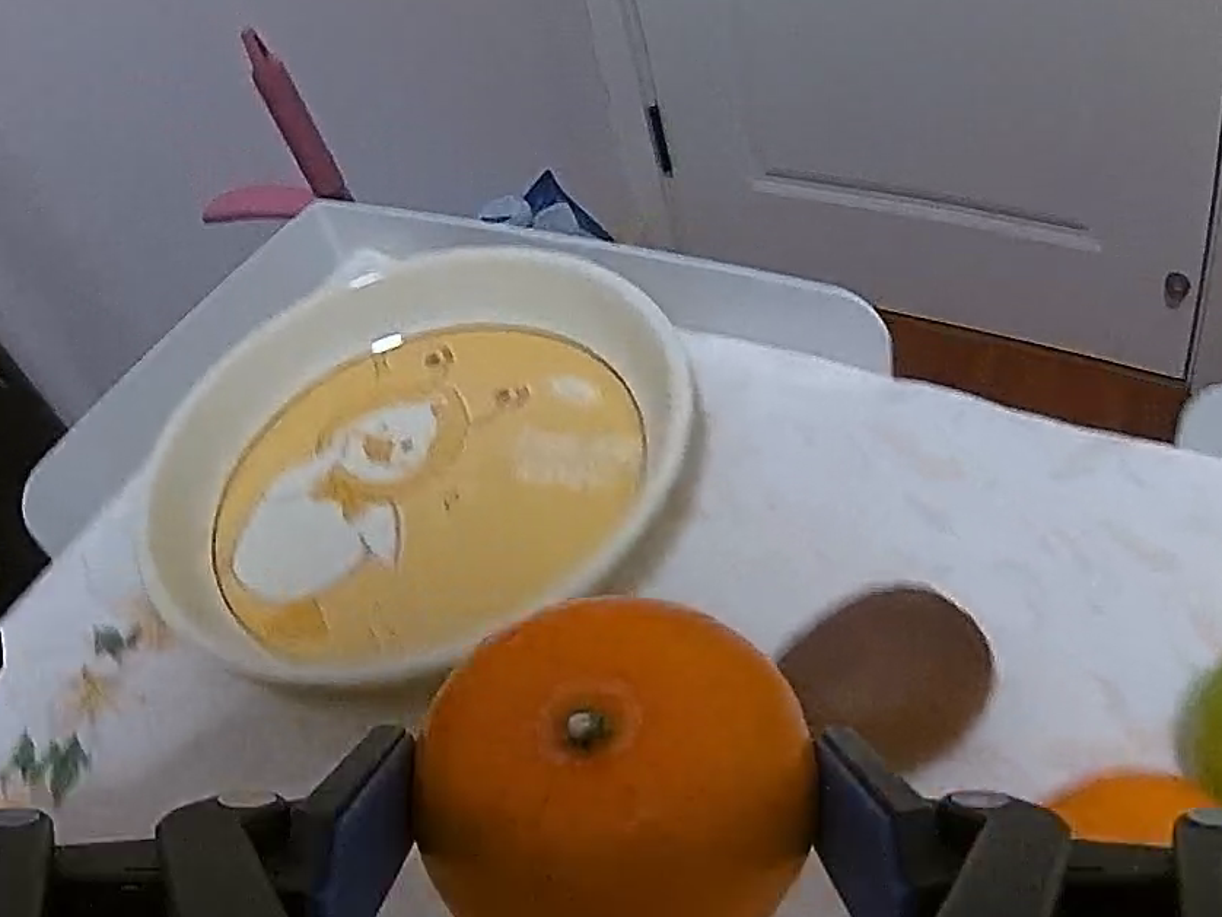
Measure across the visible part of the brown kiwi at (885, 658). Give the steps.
Physical size ≈ 4.8 cm
Edges: (853, 594), (936, 757)
Apparent size = √((936 - 853)² + (757 - 594)²) = 183 px
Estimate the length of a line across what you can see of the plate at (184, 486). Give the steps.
Physical size ≈ 19.6 cm
Edges: (154, 605), (667, 321)
Apparent size = √((667 - 154)² + (605 - 321)²) = 586 px
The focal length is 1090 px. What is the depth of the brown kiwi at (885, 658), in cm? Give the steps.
Distance from the camera = focal length · physical size / apparent size = 1090 · 4.8 / 183 = 28.6 cm
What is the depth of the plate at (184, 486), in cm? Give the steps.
Distance from the camera = focal length · physical size / apparent size = 1090 · 19.6 / 586 = 36.5 cm
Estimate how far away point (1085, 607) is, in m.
0.298
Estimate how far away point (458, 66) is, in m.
1.187
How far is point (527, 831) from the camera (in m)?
0.119
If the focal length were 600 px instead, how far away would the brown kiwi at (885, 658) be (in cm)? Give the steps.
Distance from the camera = focal length · physical size / apparent size = 600 · 4.8 / 183 = 15.7 cm
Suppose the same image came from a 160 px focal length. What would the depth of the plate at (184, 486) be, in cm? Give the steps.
Distance from the camera = focal length · physical size / apparent size = 160 · 19.6 / 586 = 5.4 cm
